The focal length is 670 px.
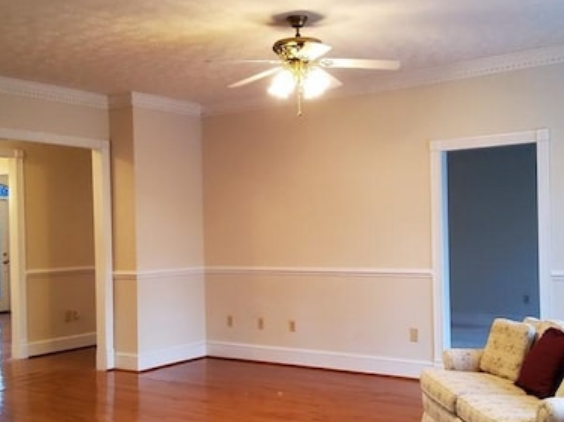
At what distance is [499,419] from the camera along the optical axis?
3.12 m

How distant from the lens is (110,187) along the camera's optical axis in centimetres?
675

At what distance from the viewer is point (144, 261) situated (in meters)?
6.70

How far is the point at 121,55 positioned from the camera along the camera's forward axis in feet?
17.0

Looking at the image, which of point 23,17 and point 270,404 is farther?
point 270,404

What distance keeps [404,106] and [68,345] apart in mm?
4856

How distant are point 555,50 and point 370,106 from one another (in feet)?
5.49

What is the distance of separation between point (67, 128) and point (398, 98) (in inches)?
124

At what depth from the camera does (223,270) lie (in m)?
7.25

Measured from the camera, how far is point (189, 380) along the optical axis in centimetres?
612

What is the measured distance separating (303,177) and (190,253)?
1.56m

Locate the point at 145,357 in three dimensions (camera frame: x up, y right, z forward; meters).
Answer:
(-1.47, -1.36, 6.62)

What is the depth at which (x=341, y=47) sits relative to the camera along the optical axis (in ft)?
16.6

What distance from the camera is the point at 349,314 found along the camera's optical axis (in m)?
6.39

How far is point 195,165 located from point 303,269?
5.63 feet

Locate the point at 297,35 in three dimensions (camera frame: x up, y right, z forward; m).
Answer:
(1.14, 0.10, 4.38)

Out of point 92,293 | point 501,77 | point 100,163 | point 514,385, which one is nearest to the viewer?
point 514,385

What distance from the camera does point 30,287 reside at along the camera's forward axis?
24.9 ft

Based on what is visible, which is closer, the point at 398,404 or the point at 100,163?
the point at 398,404

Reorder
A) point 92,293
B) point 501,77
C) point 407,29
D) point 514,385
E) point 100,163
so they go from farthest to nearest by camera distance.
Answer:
point 92,293, point 100,163, point 501,77, point 407,29, point 514,385

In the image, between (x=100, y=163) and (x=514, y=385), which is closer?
(x=514, y=385)

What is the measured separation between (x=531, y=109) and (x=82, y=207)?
5345 mm

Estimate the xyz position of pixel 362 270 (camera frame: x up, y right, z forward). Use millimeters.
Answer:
(-564, 762, 6289)
